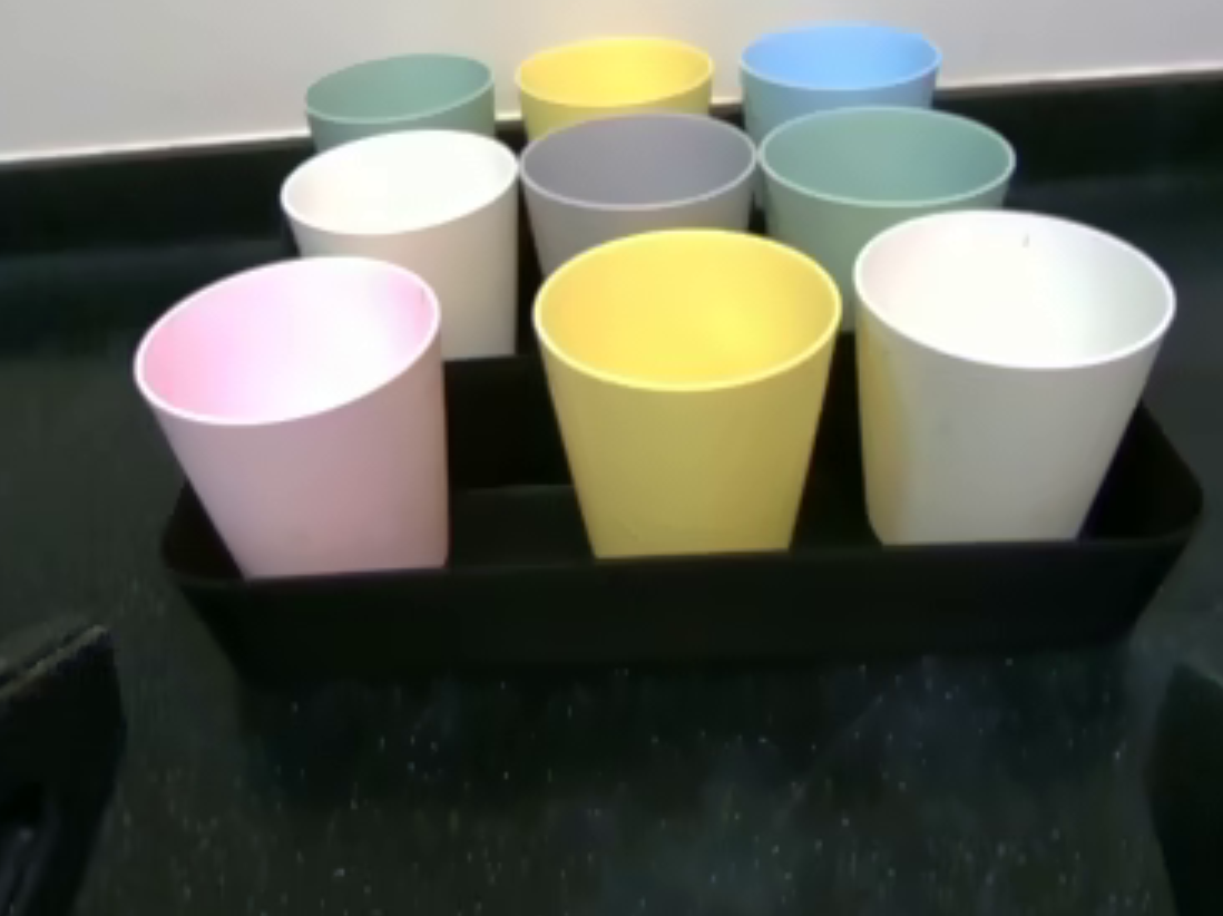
Q1. What does the yellow cup located at (686, 315) measure across?
[1] 2.7 inches
[2] 4.0 inches
A1. 1

Q2. Would the pink cup located at (285, 362) make it through a 1.2 inches-wide passage?
[1] Yes
[2] No
A2. 2

